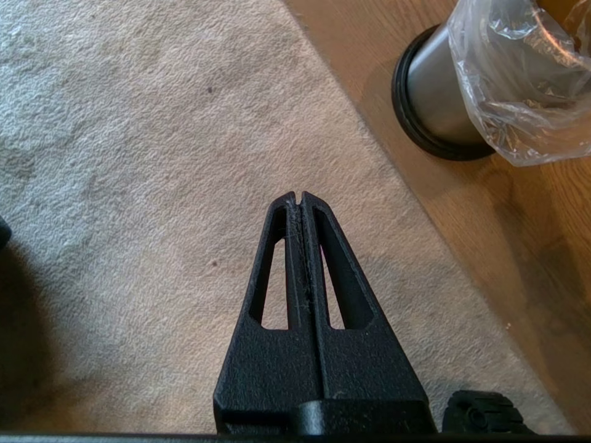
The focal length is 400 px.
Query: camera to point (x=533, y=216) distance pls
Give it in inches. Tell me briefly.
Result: Point (x=533, y=216) appears at a camera distance of 27.9 in.
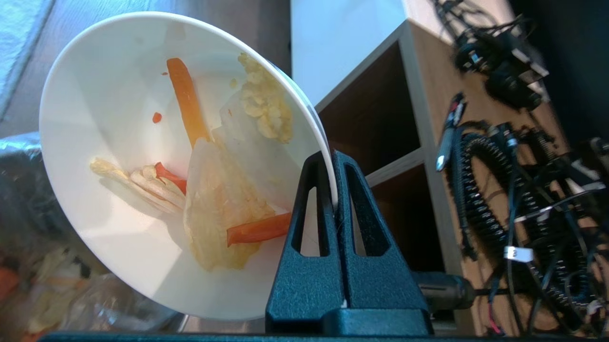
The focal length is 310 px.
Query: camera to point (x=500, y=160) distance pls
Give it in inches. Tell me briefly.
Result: Point (x=500, y=160) appears at a camera distance of 13.7 in.
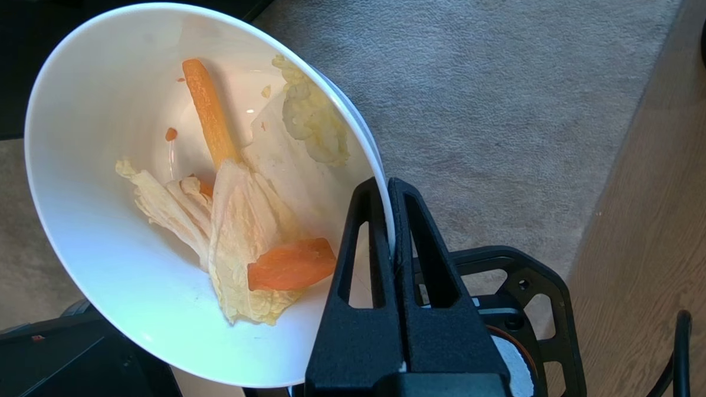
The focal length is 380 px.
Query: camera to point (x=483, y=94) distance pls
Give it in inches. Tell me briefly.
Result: Point (x=483, y=94) appears at a camera distance of 27.3 in.
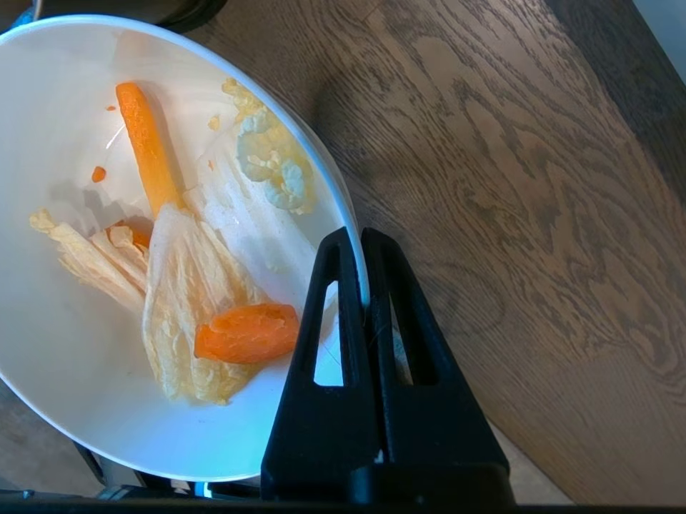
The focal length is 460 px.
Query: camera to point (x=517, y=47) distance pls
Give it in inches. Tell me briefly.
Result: Point (x=517, y=47) appears at a camera distance of 20.7 in.
